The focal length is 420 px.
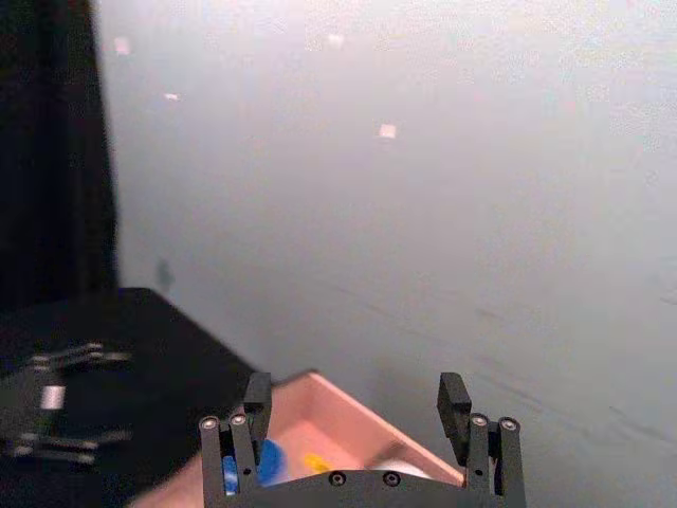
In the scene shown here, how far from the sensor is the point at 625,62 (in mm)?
267

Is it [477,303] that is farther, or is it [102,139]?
[102,139]

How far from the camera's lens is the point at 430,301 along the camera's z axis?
0.402m

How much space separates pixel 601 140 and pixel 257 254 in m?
0.426

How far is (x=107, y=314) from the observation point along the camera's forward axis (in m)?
0.729

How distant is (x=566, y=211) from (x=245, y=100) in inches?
16.19

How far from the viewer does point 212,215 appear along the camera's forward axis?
649mm

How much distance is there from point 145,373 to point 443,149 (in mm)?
502

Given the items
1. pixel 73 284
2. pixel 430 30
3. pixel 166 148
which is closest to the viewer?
pixel 430 30

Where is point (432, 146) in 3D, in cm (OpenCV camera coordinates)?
(8.6, -9.7, 37.3)

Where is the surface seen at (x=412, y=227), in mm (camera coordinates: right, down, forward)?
(73, -26, 402)

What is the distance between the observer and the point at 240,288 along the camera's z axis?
62.8cm

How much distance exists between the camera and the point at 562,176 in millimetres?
304

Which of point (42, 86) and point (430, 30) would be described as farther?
point (42, 86)

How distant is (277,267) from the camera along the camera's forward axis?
0.558m

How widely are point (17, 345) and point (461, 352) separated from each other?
0.634 meters

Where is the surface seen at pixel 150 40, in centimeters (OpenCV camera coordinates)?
(-31.1, -35.9, 69.4)

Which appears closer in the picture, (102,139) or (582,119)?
(582,119)

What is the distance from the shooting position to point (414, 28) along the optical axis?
364 mm

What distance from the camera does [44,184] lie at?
819 mm

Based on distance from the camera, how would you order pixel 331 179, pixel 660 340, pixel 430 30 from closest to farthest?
pixel 660 340, pixel 430 30, pixel 331 179

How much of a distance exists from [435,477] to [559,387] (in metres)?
0.123

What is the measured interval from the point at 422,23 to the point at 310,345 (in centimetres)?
37.9
